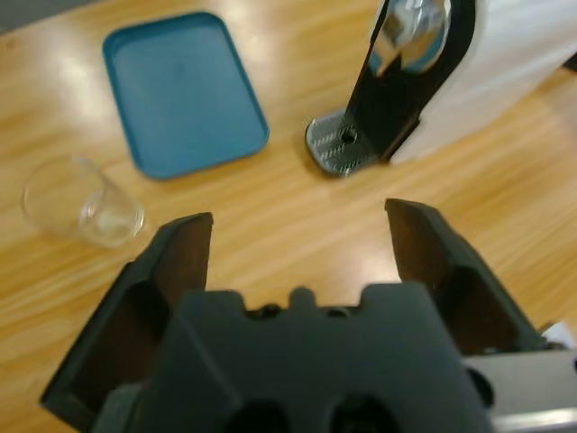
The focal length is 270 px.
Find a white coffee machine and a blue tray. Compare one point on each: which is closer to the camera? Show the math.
White coffee machine: pixel (449, 63), depth: about 19.8 cm
Blue tray: pixel (189, 108), depth: about 35.1 cm
Depths: 19.8 < 35.1
Closer to the camera: white coffee machine
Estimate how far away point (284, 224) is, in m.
0.33
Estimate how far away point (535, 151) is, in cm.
39.2
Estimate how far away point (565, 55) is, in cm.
25.6
